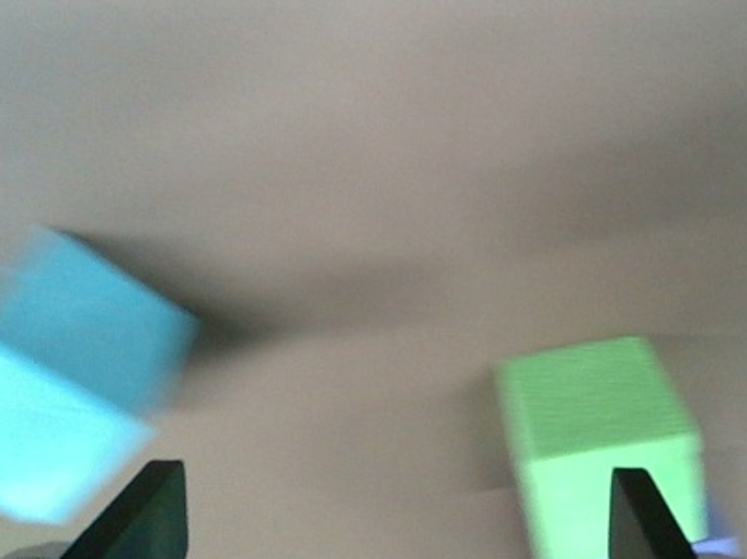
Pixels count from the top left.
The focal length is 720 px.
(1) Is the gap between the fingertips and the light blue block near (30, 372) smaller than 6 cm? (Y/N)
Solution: N
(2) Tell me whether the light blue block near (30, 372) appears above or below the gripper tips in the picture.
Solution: Above
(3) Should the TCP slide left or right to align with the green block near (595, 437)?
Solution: Right
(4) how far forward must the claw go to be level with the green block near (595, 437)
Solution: 8.8 cm
